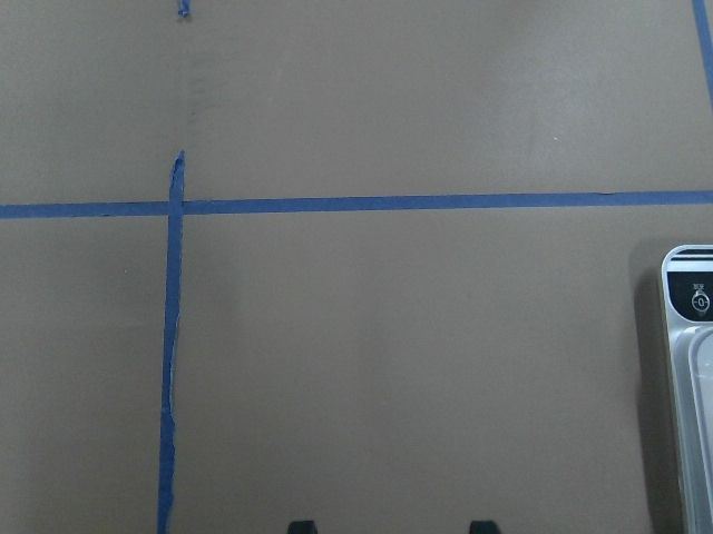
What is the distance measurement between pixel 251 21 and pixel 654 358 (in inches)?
14.88

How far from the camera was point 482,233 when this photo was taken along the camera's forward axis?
36.6 cm

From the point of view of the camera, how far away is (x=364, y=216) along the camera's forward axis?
14.41 inches

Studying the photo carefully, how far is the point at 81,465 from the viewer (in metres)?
0.333

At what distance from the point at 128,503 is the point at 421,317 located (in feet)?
0.734

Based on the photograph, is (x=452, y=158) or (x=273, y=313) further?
(x=452, y=158)

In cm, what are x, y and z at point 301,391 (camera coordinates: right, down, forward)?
(-3.7, 8.0, 34.4)

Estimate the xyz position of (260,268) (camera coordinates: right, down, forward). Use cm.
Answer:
(-6.7, -0.1, 35.8)

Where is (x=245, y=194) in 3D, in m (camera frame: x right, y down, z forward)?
(-0.079, -0.054, 0.367)

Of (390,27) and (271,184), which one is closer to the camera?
(271,184)

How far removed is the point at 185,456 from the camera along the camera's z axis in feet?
1.099

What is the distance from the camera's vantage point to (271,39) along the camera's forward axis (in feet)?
1.276

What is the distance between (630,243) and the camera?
0.366 meters

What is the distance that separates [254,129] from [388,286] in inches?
5.89

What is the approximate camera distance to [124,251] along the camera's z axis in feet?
1.174

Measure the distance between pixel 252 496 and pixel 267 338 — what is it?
10.1 centimetres

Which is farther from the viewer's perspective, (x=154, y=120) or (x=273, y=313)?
(x=154, y=120)

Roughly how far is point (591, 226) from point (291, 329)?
0.732 ft

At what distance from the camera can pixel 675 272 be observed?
342 millimetres

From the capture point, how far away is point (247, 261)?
35.9 centimetres

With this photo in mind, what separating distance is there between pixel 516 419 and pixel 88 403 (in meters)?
0.282
